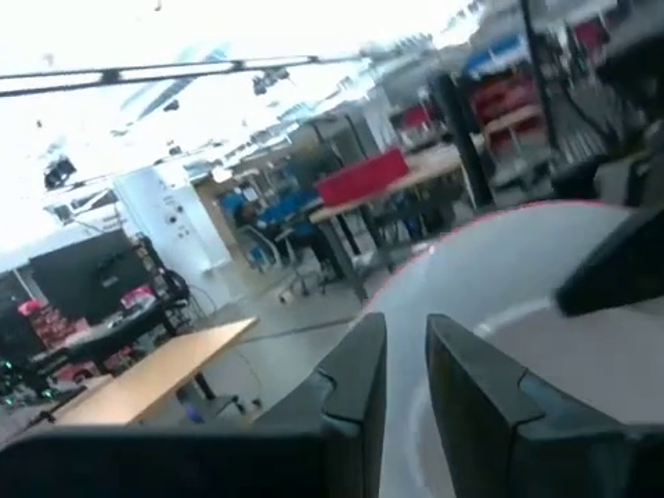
depth reading for the point at <65, 417>: 210 cm
d(the point at <65, 417>, the point at <659, 320>): 245 cm
3D dist the point at <469, 251> to the point at <441, 251>: 1 cm
